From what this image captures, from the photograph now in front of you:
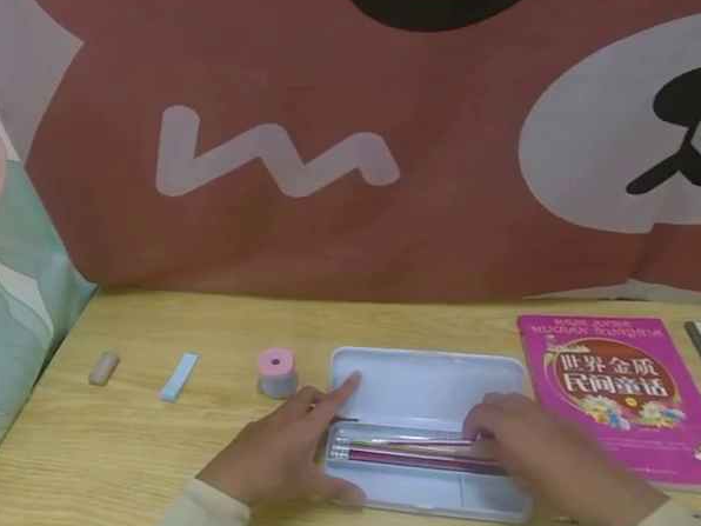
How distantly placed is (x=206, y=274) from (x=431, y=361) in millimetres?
339

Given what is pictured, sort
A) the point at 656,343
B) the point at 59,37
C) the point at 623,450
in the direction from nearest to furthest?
the point at 59,37
the point at 623,450
the point at 656,343

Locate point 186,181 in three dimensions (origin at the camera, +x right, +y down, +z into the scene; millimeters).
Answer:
(-199, -109, 649)

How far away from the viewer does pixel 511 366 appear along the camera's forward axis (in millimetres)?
613

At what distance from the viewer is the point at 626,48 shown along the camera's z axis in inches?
21.10

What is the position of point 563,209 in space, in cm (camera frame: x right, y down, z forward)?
(24.4, -7.0, 66.8)

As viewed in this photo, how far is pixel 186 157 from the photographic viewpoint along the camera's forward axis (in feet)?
2.051

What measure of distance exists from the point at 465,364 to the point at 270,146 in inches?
13.37

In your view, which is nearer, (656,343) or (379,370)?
(379,370)

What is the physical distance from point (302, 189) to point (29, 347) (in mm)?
408

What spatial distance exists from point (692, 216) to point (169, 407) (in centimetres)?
65.8

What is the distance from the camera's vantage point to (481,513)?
57.0cm

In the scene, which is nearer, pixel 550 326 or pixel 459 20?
pixel 459 20

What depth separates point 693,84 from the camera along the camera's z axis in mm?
555

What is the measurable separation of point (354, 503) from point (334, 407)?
99 mm

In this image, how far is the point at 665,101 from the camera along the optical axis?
1.848ft

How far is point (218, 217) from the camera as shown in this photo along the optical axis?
2.276 ft

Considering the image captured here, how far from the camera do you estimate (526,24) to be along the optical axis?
1.717 ft

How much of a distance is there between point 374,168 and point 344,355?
237mm

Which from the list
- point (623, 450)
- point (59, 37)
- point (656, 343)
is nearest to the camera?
point (59, 37)

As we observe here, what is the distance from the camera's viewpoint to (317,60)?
0.545m

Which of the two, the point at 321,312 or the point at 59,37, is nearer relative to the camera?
the point at 59,37

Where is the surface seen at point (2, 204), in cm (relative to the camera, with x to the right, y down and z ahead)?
(-41.6, -7.6, 62.2)
